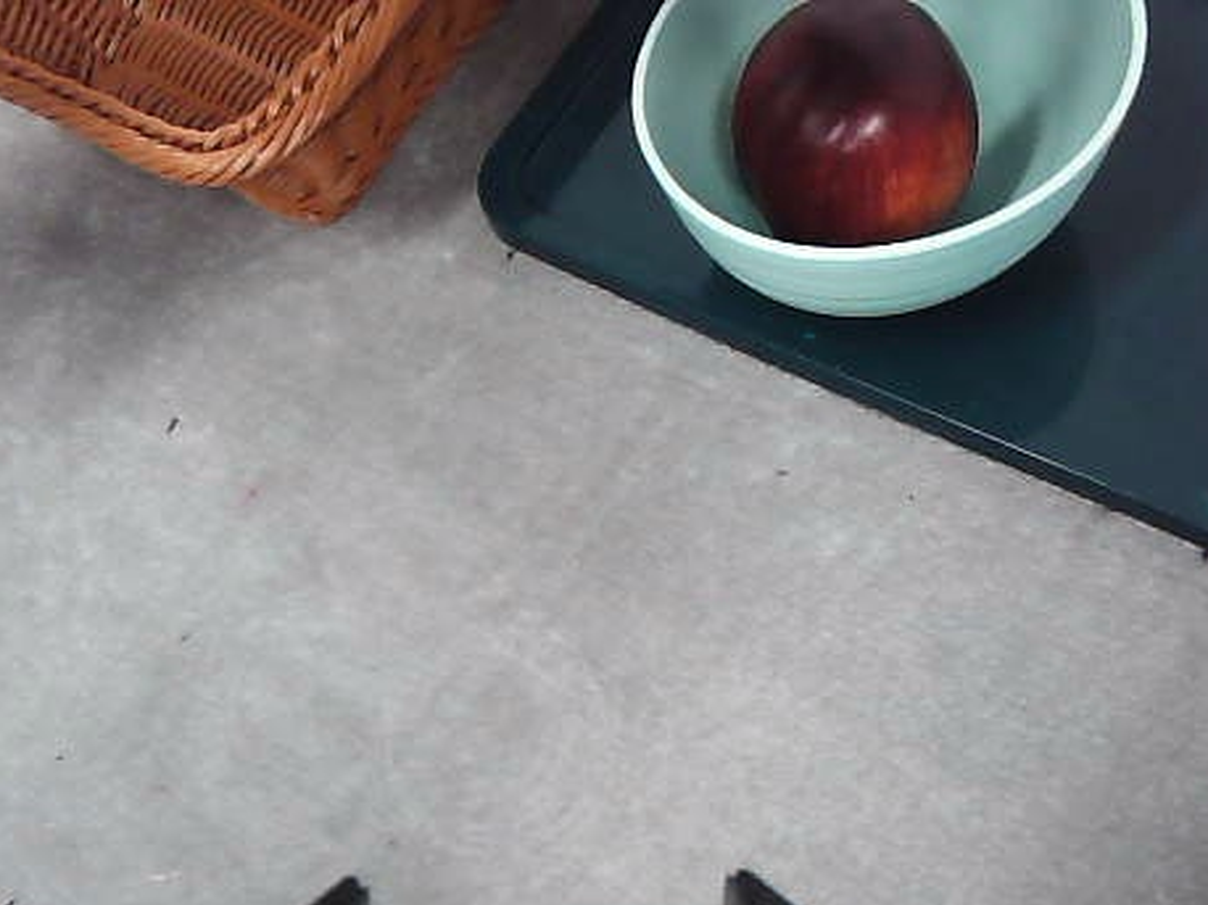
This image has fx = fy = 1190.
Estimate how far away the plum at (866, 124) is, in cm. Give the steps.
True size ~ 6.0 cm
Endpoints: (731, 124), (977, 124)
Size in pixels = 977 - 731 = 246 px
Depth = focal length * true size / size in pixels = 1190 * 6.0 / 246 = 29.0 cm
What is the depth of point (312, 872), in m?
0.316
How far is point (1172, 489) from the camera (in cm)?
28.5
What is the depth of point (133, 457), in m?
0.387
